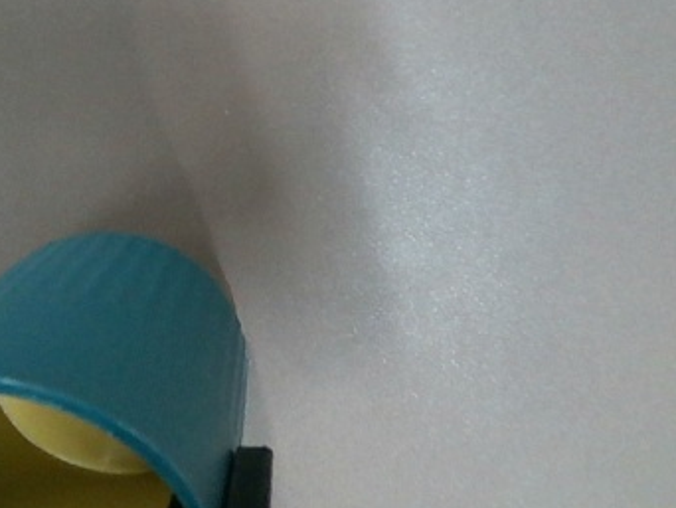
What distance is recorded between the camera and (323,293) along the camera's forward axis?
8.38 inches

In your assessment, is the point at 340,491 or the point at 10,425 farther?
the point at 340,491

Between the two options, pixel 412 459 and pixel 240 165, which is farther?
pixel 412 459

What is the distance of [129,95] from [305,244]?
61 millimetres

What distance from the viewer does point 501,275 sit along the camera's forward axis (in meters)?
0.215

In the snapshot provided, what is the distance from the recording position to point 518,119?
20.4 cm

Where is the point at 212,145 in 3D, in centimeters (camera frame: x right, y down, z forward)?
(-3.3, -2.9, 20.0)

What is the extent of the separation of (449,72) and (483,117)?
0.049 ft

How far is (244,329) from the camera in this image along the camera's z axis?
8.42 inches

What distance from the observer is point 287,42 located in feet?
0.639

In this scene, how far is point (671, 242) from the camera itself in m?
0.215

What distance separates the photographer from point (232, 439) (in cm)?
16.1

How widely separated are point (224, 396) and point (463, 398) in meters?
0.085

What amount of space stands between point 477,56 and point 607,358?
0.304ft

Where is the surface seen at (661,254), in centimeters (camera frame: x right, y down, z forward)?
(8.8, 0.0, 21.5)

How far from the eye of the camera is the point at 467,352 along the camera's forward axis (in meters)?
0.220

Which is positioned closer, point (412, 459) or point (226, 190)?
point (226, 190)
